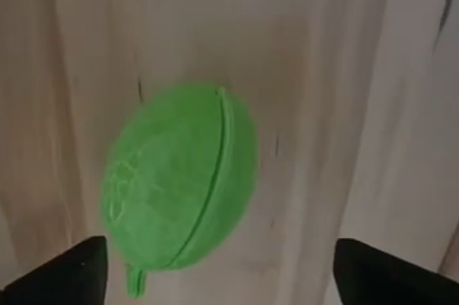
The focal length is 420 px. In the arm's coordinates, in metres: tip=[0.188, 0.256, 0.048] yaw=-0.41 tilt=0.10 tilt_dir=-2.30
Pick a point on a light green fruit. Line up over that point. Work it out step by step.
Light green fruit: at (178, 174)
Spot straight below the gripper: (222, 219)
Error right in the image ≈ -0.014 m
Error up in the image ≈ 0.014 m
Image right, in the arm's axes = (cos(yaw), sin(yaw)) = (cos(-0.41), sin(-0.41)) = (0.917, -0.399)
Image up, in the arm's axes = (-sin(yaw), cos(yaw)) = (0.399, 0.917)
Move = error right × image right + error up × image up = -0.014 × (0.917, -0.399) + 0.014 × (0.399, 0.917) = (-0.007, 0.018) m
Goal = tip + move = (0.188, 0.256) + (-0.007, 0.018) = (0.181, 0.274) m
Length of the move = √((-0.007)² + 0.018²) = 0.019 m
Lined up to begin with (within 0.02 m)? 0.019 < 0.02, so yes
